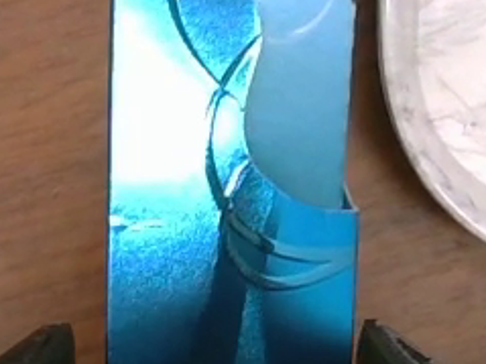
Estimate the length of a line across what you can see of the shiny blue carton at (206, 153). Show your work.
Real size ≈ 3.7 cm
Endpoints: (110, 150), (343, 158)
Apparent size = √((343 - 110)² + (158 - 150)²) = 233 px
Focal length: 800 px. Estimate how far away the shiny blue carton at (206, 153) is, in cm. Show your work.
Distance from the camera = focal length × real size / apparent size = 800 × 3.7 / 233 = 12.7 cm
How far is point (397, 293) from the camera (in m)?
0.17
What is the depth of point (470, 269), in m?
0.17
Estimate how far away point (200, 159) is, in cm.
12.6
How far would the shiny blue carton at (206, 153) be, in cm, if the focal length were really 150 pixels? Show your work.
Distance from the camera = focal length × real size / apparent size = 150 × 3.7 / 233 = 2.4 cm
